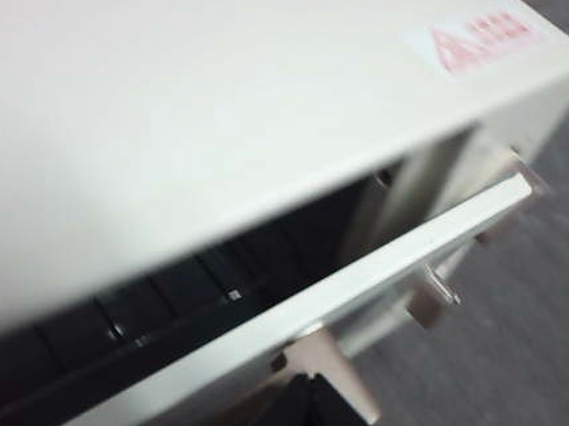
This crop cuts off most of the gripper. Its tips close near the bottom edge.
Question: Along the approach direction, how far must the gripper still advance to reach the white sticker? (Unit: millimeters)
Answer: Approx. 63mm

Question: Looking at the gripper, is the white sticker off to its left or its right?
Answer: Right

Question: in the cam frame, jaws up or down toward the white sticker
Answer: Up

